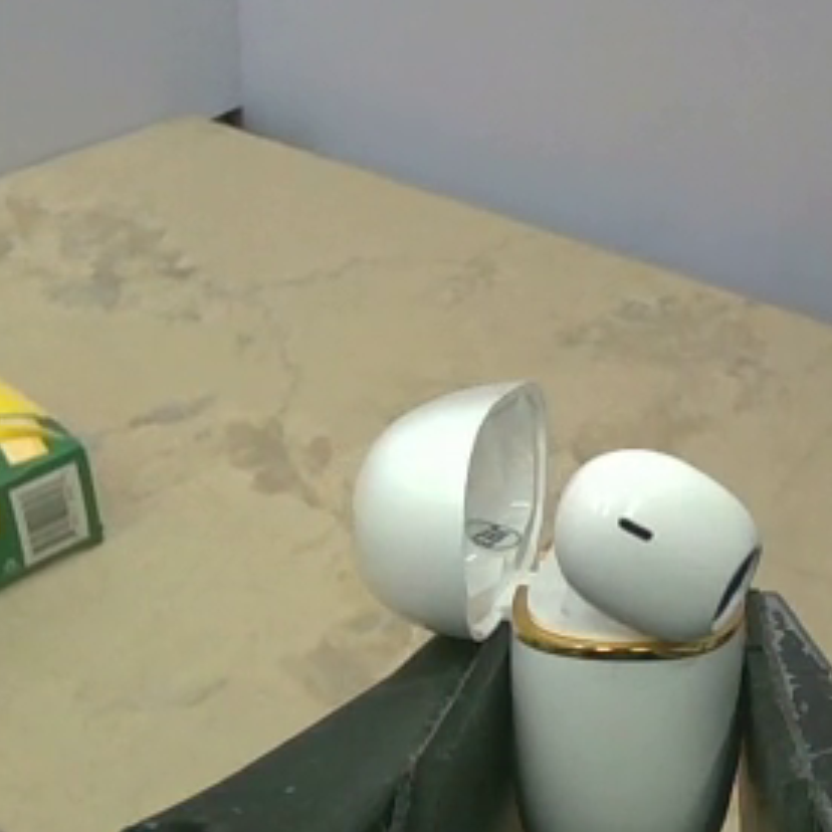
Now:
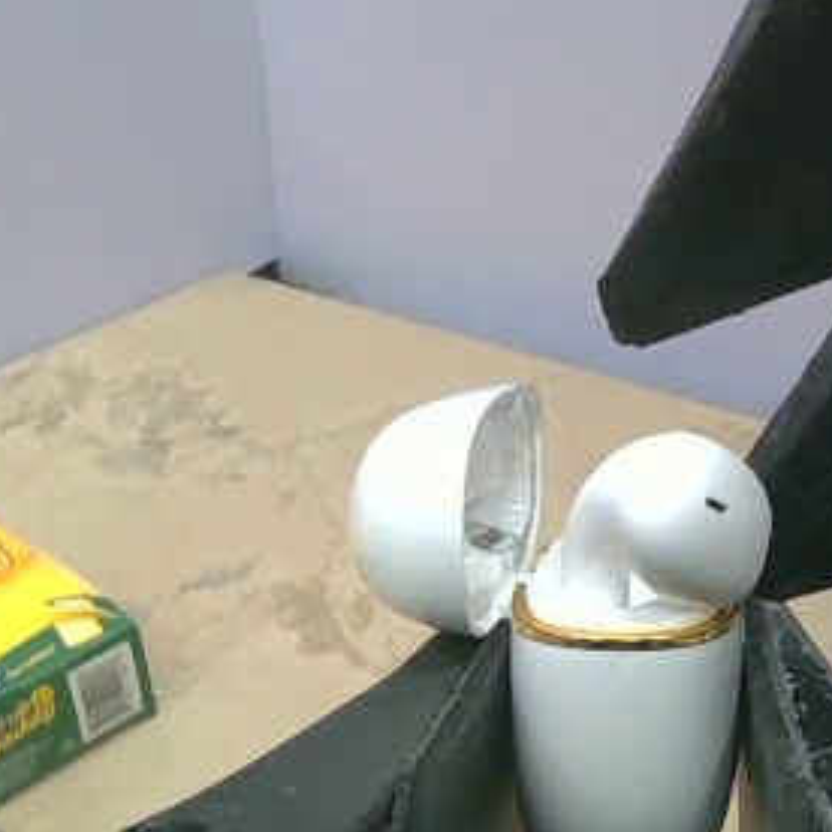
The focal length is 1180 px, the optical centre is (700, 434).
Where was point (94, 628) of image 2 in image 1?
[39, 448]
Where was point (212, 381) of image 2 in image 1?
[169, 222]
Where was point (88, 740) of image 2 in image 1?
[31, 562]
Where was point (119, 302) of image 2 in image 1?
[72, 138]
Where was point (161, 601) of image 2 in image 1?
[110, 433]
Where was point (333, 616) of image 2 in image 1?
[288, 457]
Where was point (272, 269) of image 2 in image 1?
[235, 117]
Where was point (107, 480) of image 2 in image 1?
[55, 313]
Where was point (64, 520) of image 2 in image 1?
[10, 349]
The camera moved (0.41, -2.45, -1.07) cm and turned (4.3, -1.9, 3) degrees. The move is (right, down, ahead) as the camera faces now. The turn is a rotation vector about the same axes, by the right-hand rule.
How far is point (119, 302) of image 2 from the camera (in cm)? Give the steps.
In image 1: (72, 138)
Lens distortion: too large to triangulate
Depth ≈ 77.9 cm
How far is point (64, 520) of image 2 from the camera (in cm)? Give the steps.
In image 1: (10, 349)
Lens distortion: too large to triangulate
Depth ≈ 57.8 cm
